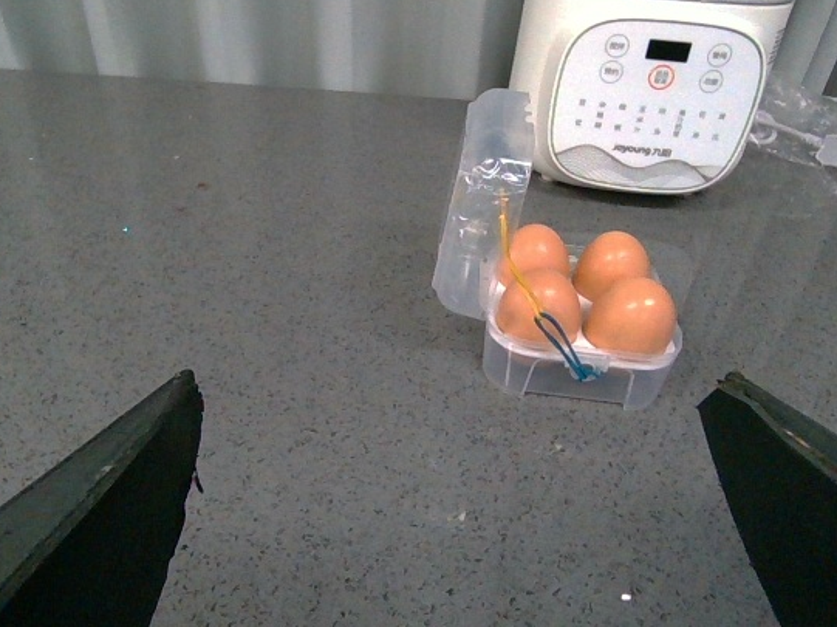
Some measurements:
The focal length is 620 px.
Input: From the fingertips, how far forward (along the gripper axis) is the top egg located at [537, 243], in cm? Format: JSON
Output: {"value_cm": 22.4}
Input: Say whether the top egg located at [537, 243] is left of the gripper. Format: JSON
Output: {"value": false}
